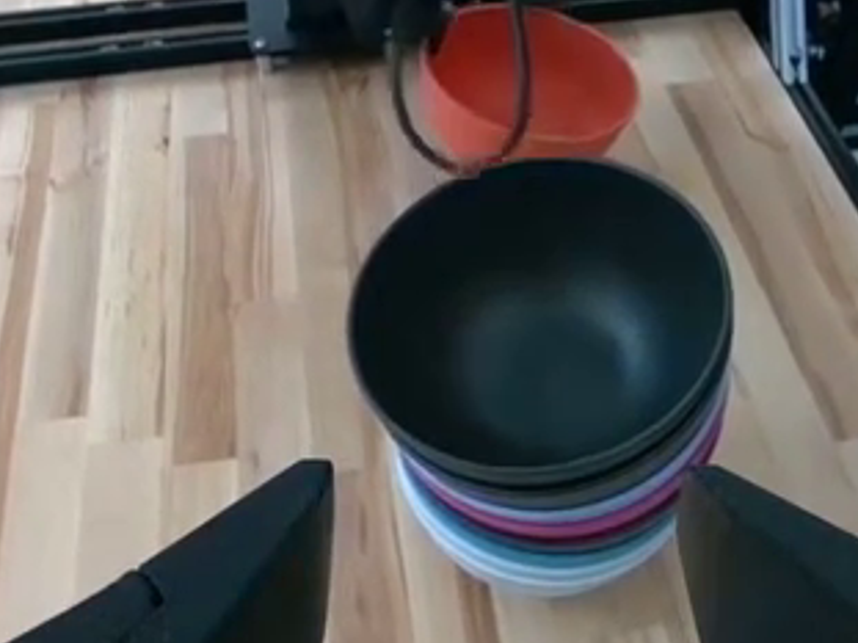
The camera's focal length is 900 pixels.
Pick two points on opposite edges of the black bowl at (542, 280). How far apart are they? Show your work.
True span ≈ 14.8 cm
Opposite edges: (348, 322), (729, 322)
Span in pixels = 729 - 348 = 381 px
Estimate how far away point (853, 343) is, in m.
0.58
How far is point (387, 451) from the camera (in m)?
0.53
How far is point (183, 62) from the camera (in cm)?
74.5
